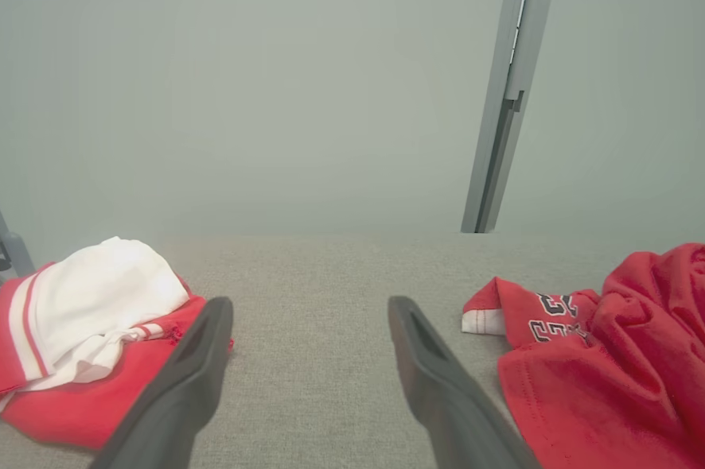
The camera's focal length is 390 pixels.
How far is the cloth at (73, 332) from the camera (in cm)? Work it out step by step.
Physical span ~ 16.6 cm
Edges: (7, 421), (141, 243)
Span in pixels = sqrt((141 - 7)**2 + (421 - 243)**2) = 223 px
Depth = focal length * physical span / span in pixels = 390 * 16.6 / 223 = 29.0 cm
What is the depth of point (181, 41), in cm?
63.4
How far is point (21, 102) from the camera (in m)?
0.689
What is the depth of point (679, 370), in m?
0.201
